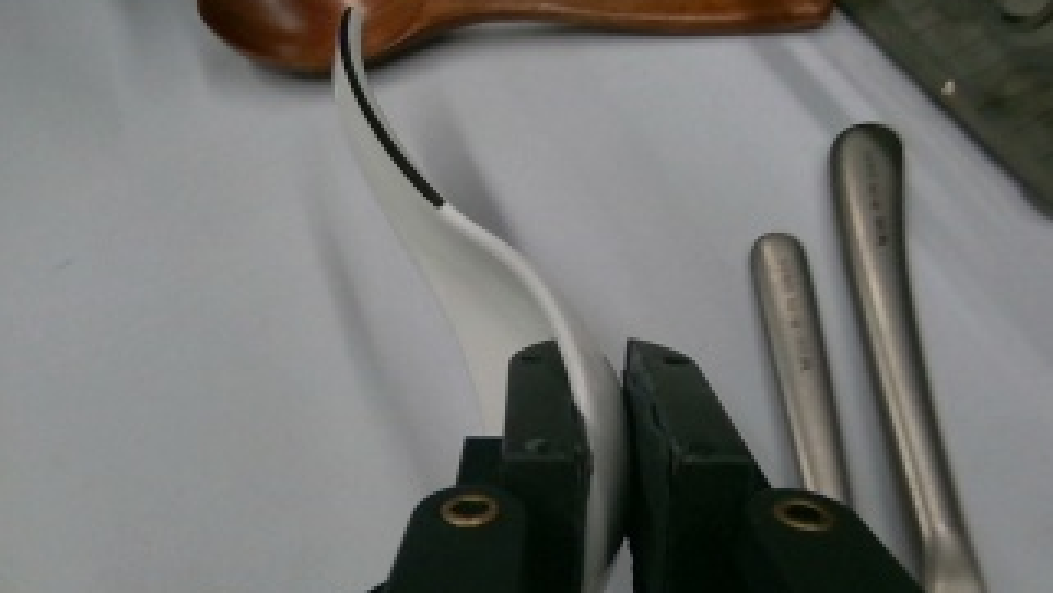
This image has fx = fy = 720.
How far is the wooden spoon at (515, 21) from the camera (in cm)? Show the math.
Actual size ≈ 17.8 cm
Edges: (205, 21), (821, 21)
Apparent size = 821 − 205 = 616 px
Distance from the camera = focal length × actual size ÷ apparent size = 720 × 17.8 ÷ 616 = 20.8 cm
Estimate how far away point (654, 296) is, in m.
0.169
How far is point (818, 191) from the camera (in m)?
0.179
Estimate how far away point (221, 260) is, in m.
0.187
